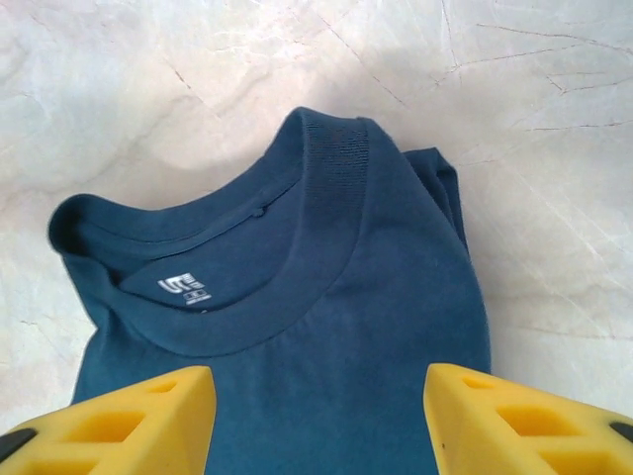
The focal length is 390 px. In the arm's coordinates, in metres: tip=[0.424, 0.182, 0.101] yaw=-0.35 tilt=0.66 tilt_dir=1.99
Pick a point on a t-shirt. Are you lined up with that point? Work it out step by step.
T-shirt: at (315, 279)
Where the gripper would land, going straight down: (390, 333)
Offset right in the picture ≈ -0.029 m
Offset up in the picture ≈ 0.019 m
Picture right, in the arm's axes = (cos(yaw), sin(yaw)) = (cos(-0.35), sin(-0.35)) = (0.939, -0.343)
Picture up, in the arm's axes = (-sin(yaw), cos(yaw)) = (0.343, 0.939)
Move = offset right * picture right + offset up * picture up = -0.029 * (0.939, -0.343) + 0.019 * (0.343, 0.939) = (-0.021, 0.028) m
Target = tip + move = (0.424, 0.182) + (-0.021, 0.028) = (0.403, 0.210) m
Length of the move = sqrt((-0.021)^2 + 0.028^2) = 0.035 m
Lined up (within 0.02 m)? 0.035 >= 0.02, so no
